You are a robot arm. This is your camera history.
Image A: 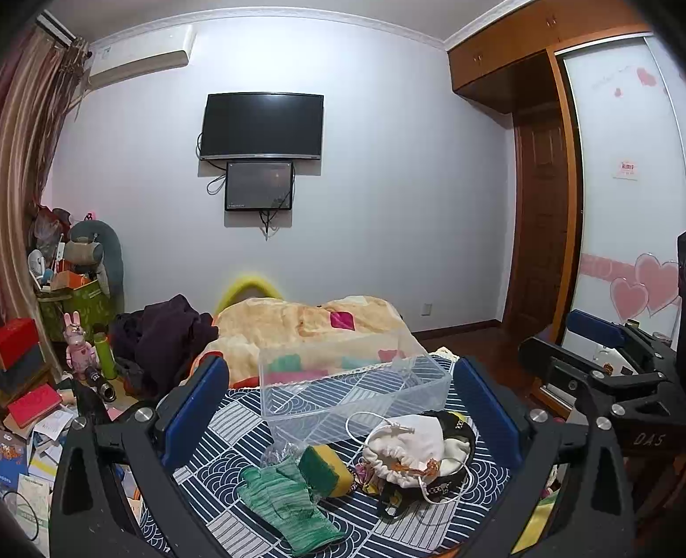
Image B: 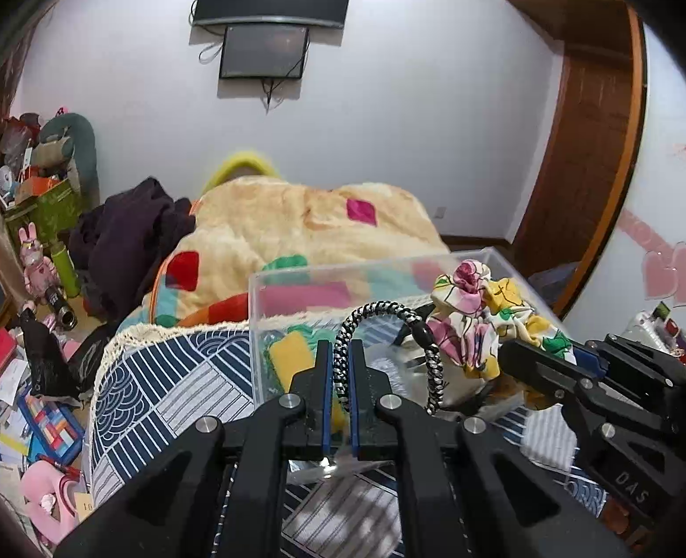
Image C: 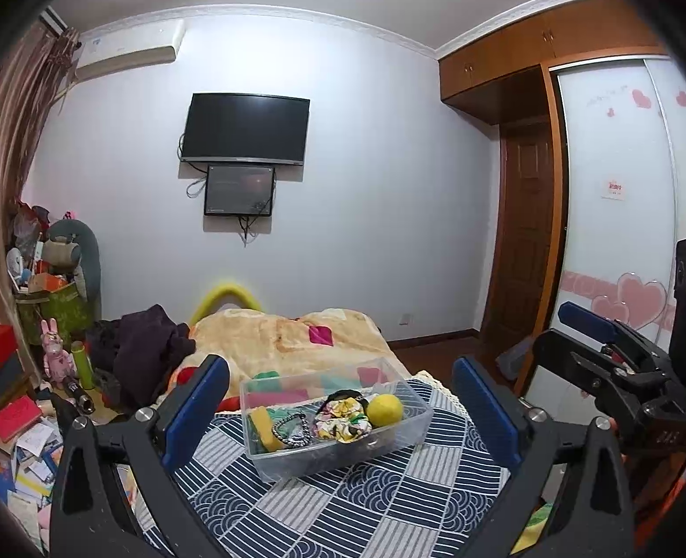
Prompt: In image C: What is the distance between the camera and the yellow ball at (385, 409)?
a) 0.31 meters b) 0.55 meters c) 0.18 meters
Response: a)

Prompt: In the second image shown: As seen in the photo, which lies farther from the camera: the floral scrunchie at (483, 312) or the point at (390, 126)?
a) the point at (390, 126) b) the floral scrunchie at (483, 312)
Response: a)

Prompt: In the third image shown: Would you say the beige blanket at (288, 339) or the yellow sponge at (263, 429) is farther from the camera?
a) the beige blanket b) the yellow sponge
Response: a)

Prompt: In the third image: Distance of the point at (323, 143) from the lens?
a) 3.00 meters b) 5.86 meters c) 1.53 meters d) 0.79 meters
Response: c)

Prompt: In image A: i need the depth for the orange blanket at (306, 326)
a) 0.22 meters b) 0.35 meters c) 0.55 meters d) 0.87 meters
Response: d)

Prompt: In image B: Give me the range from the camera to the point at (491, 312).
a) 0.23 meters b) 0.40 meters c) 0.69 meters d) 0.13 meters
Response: d)

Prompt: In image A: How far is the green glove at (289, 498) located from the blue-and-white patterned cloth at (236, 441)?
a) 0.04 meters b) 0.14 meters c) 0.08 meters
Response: b)

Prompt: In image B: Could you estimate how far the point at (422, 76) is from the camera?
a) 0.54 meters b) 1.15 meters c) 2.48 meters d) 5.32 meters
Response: b)

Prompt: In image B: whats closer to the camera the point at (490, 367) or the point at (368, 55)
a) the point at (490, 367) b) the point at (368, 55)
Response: a)

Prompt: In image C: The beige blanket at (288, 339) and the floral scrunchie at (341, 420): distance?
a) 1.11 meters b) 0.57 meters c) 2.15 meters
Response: b)

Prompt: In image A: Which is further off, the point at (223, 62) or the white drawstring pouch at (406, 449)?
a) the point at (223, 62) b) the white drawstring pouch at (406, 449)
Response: a)

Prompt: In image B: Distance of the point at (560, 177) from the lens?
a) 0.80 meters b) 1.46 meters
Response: b)

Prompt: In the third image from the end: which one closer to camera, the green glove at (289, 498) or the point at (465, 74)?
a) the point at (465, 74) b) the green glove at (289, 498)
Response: b)

